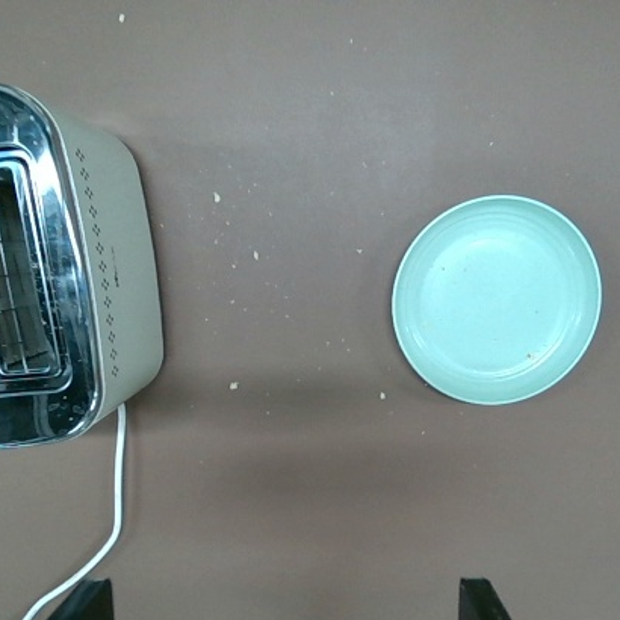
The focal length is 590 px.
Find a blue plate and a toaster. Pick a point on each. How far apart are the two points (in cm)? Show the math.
Blue plate: at (496, 301), depth ~ 56.8 cm
Toaster: at (37, 189), depth ~ 38.3 cm
Difference in the image plane ~ 36.0 cm
Depth difference = 56.8 - 38.3 = 18.5 cm
Total distance = sqrt(difference in the image plane**2 + depth difference**2) = sqrt(36.0**2 + 18.5**2) = 40.5 cm
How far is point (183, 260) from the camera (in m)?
0.569
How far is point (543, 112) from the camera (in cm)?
53.7
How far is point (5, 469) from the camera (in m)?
0.618
